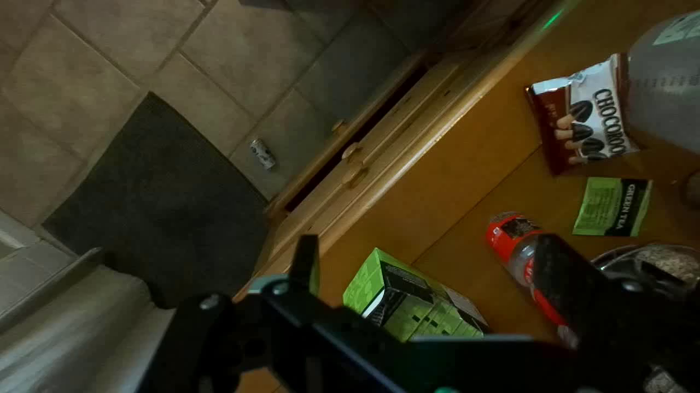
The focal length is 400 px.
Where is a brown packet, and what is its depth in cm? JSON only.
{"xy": [577, 105], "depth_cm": 36.8}
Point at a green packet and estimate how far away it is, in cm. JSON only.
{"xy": [616, 198], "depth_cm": 42.7}
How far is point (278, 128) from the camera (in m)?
1.273
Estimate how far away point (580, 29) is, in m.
0.373
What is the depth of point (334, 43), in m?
1.204
